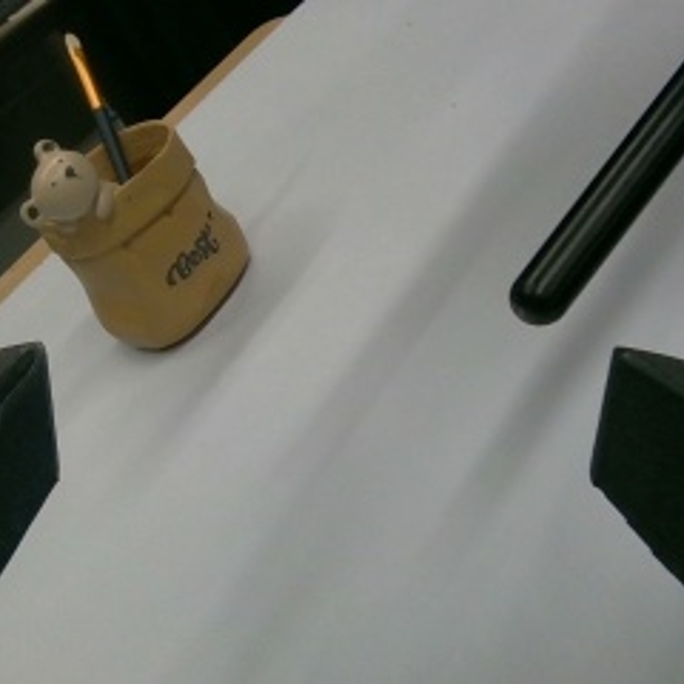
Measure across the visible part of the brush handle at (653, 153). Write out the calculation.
Physical size: about 1.1 cm
Opposite edges: (627, 134), (671, 167)
Apparent size = sqrt((671 - 627)^2 + (167 - 134)^2) = 55 px
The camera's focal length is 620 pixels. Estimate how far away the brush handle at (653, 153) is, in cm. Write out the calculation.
Depth = focal length * physical size / apparent size = 620 * 1.1 / 55 = 12.4 cm
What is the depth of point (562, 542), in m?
0.158
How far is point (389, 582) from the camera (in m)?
0.172
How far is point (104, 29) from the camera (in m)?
1.726
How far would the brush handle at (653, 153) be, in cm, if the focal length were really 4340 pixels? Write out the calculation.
Depth = focal length * physical size / apparent size = 4340 * 1.1 / 55 = 86.8 cm
